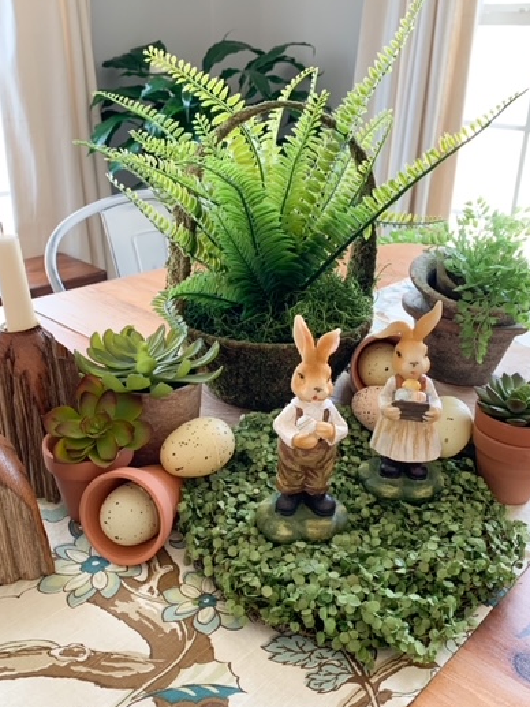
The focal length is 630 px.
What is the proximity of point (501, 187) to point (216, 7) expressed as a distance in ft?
5.06

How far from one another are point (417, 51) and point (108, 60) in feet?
3.99

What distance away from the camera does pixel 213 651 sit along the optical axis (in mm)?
545

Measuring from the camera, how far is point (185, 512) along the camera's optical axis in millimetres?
650

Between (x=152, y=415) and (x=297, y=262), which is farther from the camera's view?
(x=297, y=262)

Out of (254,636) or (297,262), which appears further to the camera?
(297,262)

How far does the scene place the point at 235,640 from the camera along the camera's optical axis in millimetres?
556

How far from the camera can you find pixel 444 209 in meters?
2.42

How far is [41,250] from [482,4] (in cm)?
188

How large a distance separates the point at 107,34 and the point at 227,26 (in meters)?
0.65

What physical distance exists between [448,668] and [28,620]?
370 millimetres

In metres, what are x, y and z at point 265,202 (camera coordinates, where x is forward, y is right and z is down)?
(0.73, 0.00, -0.17)

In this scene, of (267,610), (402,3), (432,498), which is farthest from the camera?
(402,3)

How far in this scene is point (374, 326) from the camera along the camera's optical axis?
117 centimetres

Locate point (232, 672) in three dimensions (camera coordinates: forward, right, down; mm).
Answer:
(526, -27, 265)

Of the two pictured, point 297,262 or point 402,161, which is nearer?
point 297,262

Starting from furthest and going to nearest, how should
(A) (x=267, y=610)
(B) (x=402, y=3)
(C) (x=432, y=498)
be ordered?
(B) (x=402, y=3) > (C) (x=432, y=498) > (A) (x=267, y=610)

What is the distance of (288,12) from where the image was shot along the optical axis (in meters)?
2.80

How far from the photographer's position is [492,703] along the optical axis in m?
0.50

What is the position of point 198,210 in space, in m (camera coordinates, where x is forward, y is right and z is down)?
(0.74, -0.08, -0.17)

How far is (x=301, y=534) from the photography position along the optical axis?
0.60 m

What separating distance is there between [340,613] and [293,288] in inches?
16.8

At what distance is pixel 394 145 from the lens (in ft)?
8.00
